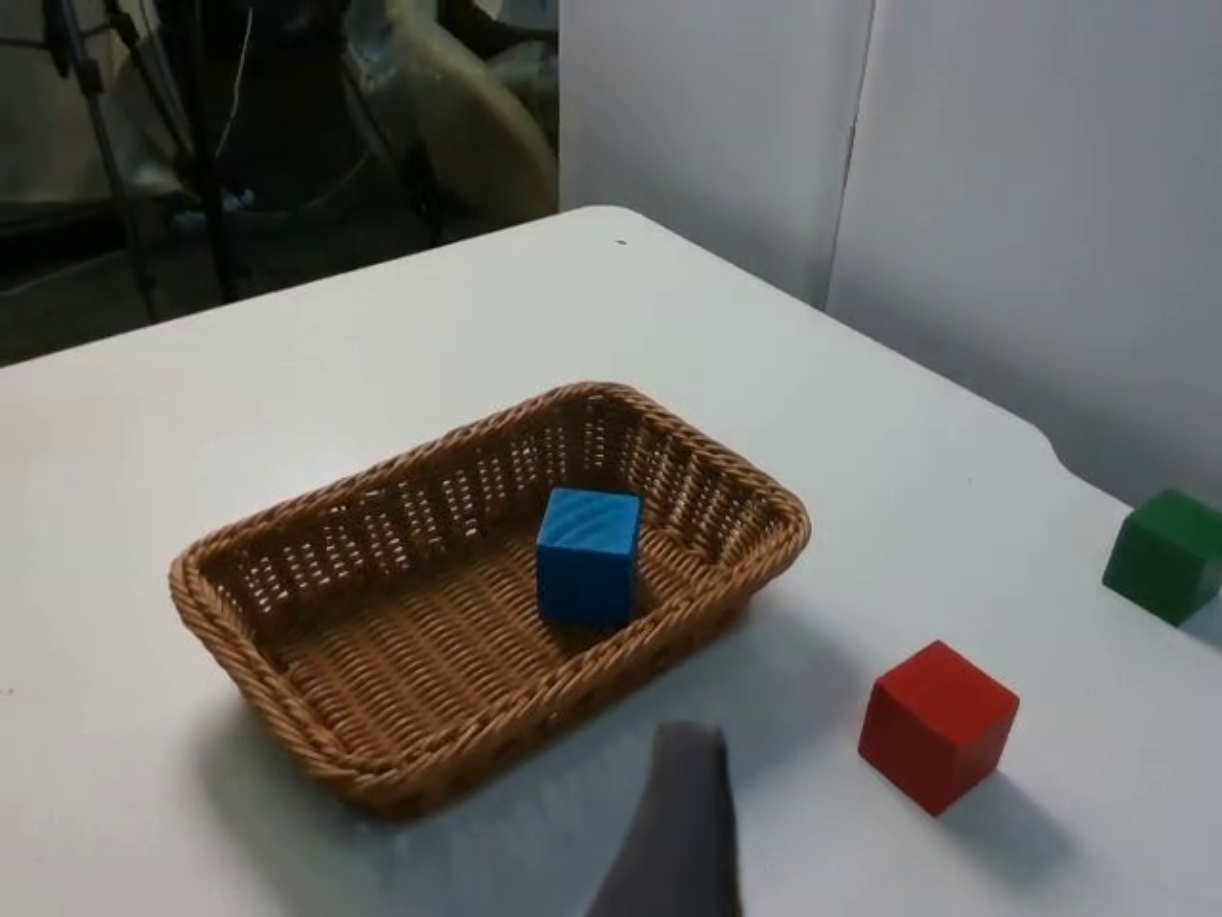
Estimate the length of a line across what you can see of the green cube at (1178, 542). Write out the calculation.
Actual size ≈ 6.9 cm
Edges: (1144, 606), (1200, 502)
Size in pixels = √((1200 − 1144)² + (606 − 502)²) = 118 px
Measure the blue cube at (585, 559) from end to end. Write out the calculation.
Actual size ≈ 7.1 cm
Edges: (581, 623), (591, 491)
Size in pixels = √((591 − 581)² + (623 − 491)²) = 132 px
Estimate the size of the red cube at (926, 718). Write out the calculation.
Actual size ≈ 7.4 cm
Edges: (876, 681), (994, 769)
Size in pixels = √((994 − 876)² + (769 − 681)²) = 147 px
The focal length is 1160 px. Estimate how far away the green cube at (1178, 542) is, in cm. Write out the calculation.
Depth = focal length × actual size / size in pixels = 1160 × 6.9 / 118 = 67.8 cm
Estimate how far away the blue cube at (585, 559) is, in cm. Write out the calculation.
Depth = focal length × actual size / size in pixels = 1160 × 7.1 / 132 = 62.4 cm
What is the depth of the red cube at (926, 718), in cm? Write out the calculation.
Depth = focal length × actual size / size in pixels = 1160 × 7.4 / 147 = 58.4 cm
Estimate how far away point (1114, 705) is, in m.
0.618
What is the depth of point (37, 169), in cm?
242.7
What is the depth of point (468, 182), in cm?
237.0
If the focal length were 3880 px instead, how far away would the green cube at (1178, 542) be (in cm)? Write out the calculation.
Depth = focal length × actual size / size in pixels = 3880 × 6.9 / 118 = 226.9 cm
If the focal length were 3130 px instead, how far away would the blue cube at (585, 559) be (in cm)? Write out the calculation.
Depth = focal length × actual size / size in pixels = 3130 × 7.1 / 132 = 168.4 cm
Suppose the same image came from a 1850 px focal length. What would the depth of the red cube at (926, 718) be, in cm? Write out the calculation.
Depth = focal length × actual size / size in pixels = 1850 × 7.4 / 147 = 93.1 cm
